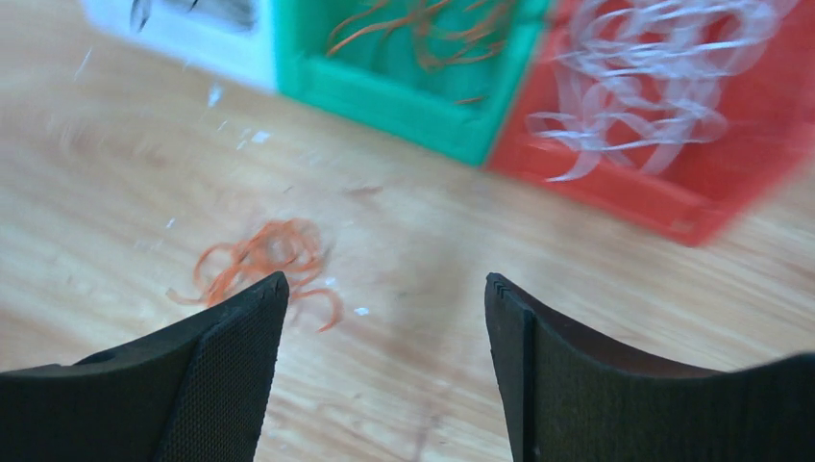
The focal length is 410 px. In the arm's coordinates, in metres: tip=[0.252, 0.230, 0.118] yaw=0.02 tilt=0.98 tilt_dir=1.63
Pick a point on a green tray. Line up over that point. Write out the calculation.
Green tray: at (369, 84)
Spot straight below the gripper: (404, 280)
Offset right in the picture ≈ -0.015 m
Offset up in the picture ≈ 0.099 m
Picture right, in the arm's axes = (cos(yaw), sin(yaw)) = (cos(0.02), sin(0.02)) = (1.000, 0.020)
Picture up, in the arm's axes = (-sin(yaw), cos(yaw)) = (-0.020, 1.000)
Move = offset right × picture right + offset up × picture up = -0.015 × (1.000, 0.020) + 0.099 × (-0.020, 1.000) = (-0.017, 0.099) m
New position = tip + move = (0.252, 0.230) + (-0.017, 0.099) = (0.235, 0.329) m
Distance to move = √((-0.017)² + 0.099²) = 0.100 m
Lined up before the move (within 0.02 m)? 0.100 ≥ 0.02, so no
